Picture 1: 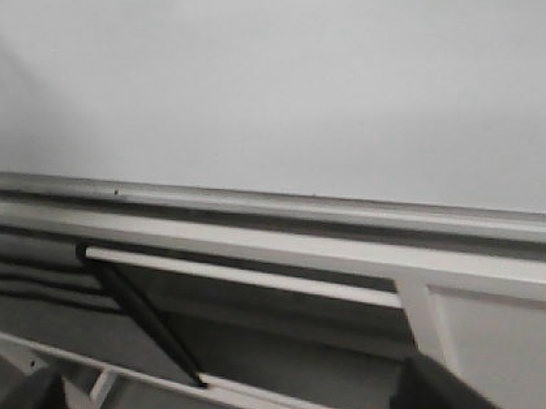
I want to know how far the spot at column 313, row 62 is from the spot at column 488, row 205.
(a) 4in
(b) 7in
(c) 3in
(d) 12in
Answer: a
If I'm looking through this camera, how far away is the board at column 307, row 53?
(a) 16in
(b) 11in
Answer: b
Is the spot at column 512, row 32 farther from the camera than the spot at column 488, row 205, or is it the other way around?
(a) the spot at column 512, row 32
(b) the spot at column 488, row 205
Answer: b
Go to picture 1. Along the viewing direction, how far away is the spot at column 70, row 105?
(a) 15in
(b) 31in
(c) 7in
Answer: a
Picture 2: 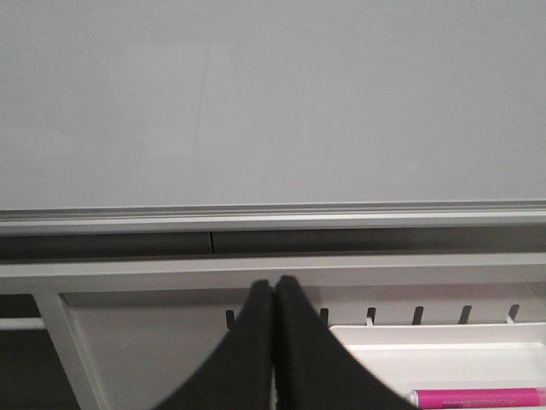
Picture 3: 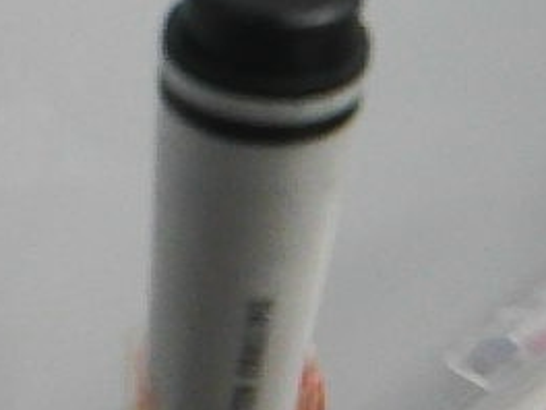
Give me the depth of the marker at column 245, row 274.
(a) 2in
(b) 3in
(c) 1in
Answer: b
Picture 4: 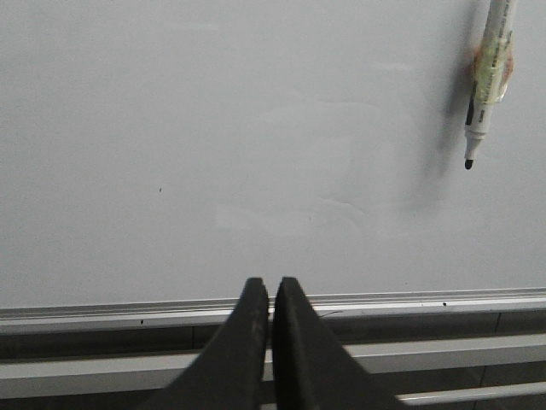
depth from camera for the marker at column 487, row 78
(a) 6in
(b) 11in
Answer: b
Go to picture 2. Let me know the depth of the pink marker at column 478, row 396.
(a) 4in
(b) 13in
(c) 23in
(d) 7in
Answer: b
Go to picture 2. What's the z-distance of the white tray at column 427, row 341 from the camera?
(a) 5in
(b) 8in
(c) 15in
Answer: c
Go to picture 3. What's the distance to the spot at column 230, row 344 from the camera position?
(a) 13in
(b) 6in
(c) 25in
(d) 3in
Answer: d
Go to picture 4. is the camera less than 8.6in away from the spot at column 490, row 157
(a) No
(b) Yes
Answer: a
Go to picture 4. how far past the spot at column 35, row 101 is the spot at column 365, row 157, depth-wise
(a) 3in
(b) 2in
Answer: b
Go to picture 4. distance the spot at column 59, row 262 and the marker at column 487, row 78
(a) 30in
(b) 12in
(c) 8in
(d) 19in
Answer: b
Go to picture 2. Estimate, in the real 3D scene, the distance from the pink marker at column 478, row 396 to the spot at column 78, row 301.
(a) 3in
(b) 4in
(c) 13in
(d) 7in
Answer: c
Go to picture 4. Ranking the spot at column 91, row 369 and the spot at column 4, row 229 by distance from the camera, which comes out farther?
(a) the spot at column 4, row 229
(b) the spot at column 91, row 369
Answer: b
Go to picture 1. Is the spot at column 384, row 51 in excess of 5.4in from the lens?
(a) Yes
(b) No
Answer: a
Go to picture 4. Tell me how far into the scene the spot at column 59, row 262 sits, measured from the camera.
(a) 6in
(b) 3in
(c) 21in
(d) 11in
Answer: d
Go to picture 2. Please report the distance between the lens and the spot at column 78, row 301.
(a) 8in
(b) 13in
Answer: b
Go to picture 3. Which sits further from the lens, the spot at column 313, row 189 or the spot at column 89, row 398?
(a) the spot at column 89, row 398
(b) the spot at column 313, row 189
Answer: a
